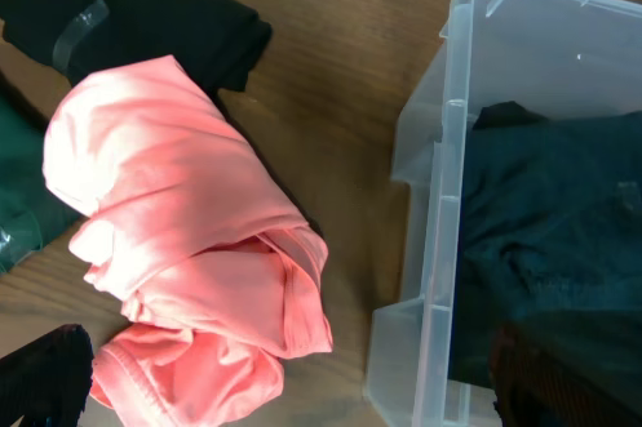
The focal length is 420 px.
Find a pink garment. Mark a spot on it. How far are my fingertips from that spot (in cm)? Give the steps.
Where the fingertips would meet: pixel (278, 343), depth ≈ 9.5 cm
Pink garment: pixel (206, 252), depth ≈ 24.9 cm
Ahead = object depth - fingertip depth = 24.9 - 9.5 = 15.4 cm
Right of the fingertips ≈ -4.4 cm
Down from the fingertips ≈ 0.0 cm
Total distance = √(ahead² + right² + down²) = √(15.4² + (-4.4)² + 0.0²) = 16.0 cm
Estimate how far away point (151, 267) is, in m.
0.240
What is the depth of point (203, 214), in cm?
25.6
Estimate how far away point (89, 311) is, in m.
0.287
